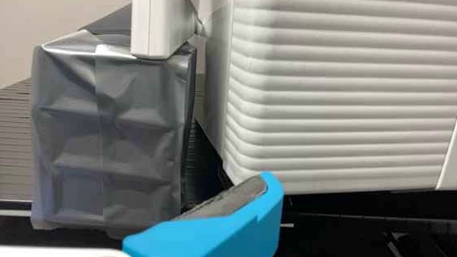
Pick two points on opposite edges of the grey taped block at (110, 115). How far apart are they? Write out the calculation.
Physical span ≈ 12.8 cm
Endpoints: (103, 230), (116, 31)
Span in the image = √((116 − 103)² + (230 − 31)²) = 199 px
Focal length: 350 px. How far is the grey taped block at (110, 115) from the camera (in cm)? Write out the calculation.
Depth = focal length × physical span ÷ span in the image = 350 × 12.8 ÷ 199 = 22.5 cm
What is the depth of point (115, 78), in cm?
19.7
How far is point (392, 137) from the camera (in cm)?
19.9
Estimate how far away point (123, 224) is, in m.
0.233
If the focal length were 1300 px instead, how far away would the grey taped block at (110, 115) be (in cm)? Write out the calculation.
Depth = focal length × physical span ÷ span in the image = 1300 × 12.8 ÷ 199 = 83.6 cm
